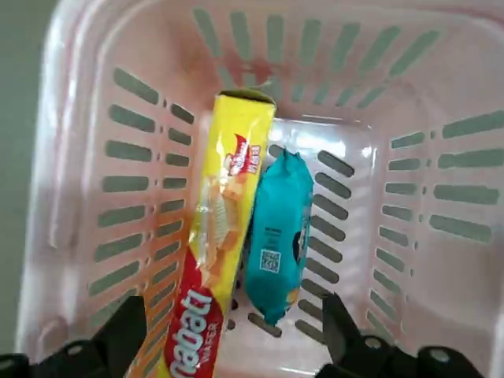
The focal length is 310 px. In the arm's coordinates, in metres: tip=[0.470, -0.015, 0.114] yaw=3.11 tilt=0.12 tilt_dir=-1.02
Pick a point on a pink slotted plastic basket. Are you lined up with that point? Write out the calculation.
Pink slotted plastic basket: at (386, 88)
Spot straight below the gripper: (247, 265)
Error right in the picture ≈ 0.089 m
Error up in the picture ≈ 0.116 m
Picture right, in the arm's axes = (cos(yaw), sin(yaw)) = (cos(3.11), sin(3.11)) = (-1.000, 0.032)
Picture up, in the arm's axes = (-sin(yaw), cos(yaw)) = (-0.032, -1.000)
Move = error right * picture right + error up * picture up = 0.089 * (-1.000, 0.032) + 0.116 * (-0.032, -1.000) = (-0.093, -0.113) m
Goal = tip + move = (0.470, -0.015) + (-0.093, -0.113) = (0.377, -0.128) m
Distance to move = sqrt((-0.093)^2 + (-0.113)^2) = 0.146 m
Lined up (within 0.02 m)? 0.146 >= 0.02, so no
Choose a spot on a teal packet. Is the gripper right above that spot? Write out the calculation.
Teal packet: at (284, 197)
Spot straight below the gripper: (247, 265)
Error right in the picture ≈ 0.026 m
Error up in the picture ≈ 0.049 m
Picture right, in the arm's axes = (cos(yaw), sin(yaw)) = (cos(3.11), sin(3.11)) = (-1.000, 0.032)
Picture up, in the arm's axes = (-sin(yaw), cos(yaw)) = (-0.032, -1.000)
Move = error right * picture right + error up * picture up = 0.026 * (-1.000, 0.032) + 0.049 * (-0.032, -1.000) = (-0.028, -0.048) m
Goal = tip + move = (0.470, -0.015) + (-0.028, -0.048) = (0.442, -0.063) m
Distance to move = sqrt((-0.028)^2 + (-0.048)^2) = 0.056 m
Lined up (within 0.02 m)? 0.056 >= 0.02, so no
